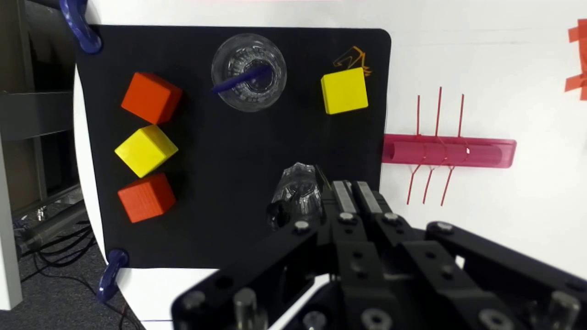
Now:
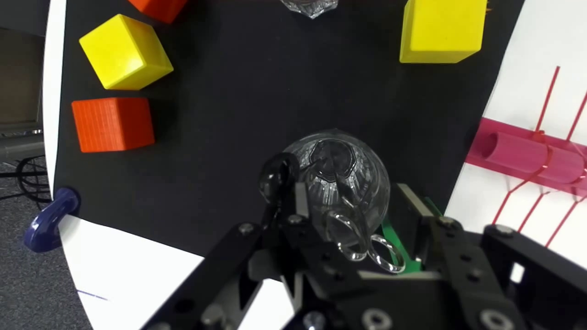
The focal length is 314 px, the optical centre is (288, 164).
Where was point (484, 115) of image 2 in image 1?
[385, 132]
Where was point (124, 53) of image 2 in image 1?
[149, 152]
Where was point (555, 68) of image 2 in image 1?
[417, 96]
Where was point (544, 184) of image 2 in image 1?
[430, 164]
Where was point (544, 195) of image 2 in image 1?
[432, 170]
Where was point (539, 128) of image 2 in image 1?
[418, 133]
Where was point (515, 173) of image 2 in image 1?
[411, 162]
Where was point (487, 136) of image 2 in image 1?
[389, 145]
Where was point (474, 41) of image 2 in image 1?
[363, 102]
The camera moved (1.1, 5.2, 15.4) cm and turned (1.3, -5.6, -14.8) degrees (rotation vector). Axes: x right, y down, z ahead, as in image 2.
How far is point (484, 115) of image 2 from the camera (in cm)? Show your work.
Match in image 1: (385, 132)
Lens distortion: small
Corrected for the turn = (385, 132) rotated by (-1.3, 5.6, 14.8) degrees = (424, 169)
Disparity in x = 424 − 484 = -60 px
Pixels from centre = 424 − 288 = 136 px
Depth = (focal length × move right − pixels from centre × move ahead) / disparity = (314 × 1.1 − 136 × 15.4) / (-60) = (345.4 − 2094.4) / (-60) = -1749 / (-60) = 29.1 cm
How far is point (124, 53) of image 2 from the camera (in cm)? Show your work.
Match in image 1: (149, 152)
Lens distortion: small
Corrected for the turn = (149, 152) rotated by (-1.3, 5.6, 14.8) degrees = (191, 129)
Disparity in y = 129 − 53 = 76 px
Pixels from centre = 129 − 164 = -35 px
Depth = (focal length × move down − pixels from centre × move ahead) / disparity = (314 × 5.2 − (-35) × 15.4) / 76 = (1632.8 − (-539)) / 76 = 2171.8 / 76 = 28.6 cm
